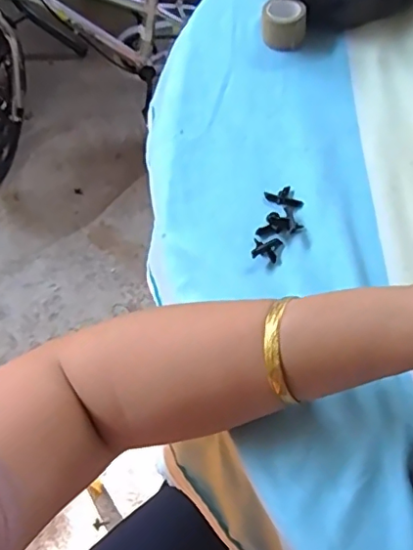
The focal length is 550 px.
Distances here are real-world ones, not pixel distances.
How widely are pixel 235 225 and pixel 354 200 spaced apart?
0.287ft

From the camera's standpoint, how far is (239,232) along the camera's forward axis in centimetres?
39.2

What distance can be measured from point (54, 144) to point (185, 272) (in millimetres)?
1618

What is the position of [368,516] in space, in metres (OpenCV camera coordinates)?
(0.085, 0.126, 0.267)

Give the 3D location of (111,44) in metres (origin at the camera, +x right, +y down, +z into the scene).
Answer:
(-0.235, -0.582, 1.571)

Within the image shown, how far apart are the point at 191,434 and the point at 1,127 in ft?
5.40

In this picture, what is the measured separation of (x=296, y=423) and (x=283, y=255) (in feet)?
0.40

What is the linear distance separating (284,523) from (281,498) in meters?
0.01

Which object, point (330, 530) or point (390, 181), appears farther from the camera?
point (390, 181)

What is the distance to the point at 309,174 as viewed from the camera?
16.41 inches

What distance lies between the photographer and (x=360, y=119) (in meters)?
0.45

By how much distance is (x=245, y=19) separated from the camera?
55.1cm

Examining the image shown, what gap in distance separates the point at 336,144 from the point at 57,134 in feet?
5.27

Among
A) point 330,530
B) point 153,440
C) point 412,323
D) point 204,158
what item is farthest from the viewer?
point 204,158

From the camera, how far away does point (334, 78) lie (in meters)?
0.48

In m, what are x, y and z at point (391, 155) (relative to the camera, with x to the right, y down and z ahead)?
(0.140, -0.088, 0.418)

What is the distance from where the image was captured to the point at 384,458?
0.28 meters

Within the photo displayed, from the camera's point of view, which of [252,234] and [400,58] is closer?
[252,234]

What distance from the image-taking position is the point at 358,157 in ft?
1.38

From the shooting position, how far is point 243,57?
0.51m

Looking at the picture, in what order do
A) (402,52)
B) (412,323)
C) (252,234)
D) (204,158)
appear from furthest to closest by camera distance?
(402,52) → (204,158) → (252,234) → (412,323)

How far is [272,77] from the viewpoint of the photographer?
0.49 meters

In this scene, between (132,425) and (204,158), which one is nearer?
(132,425)
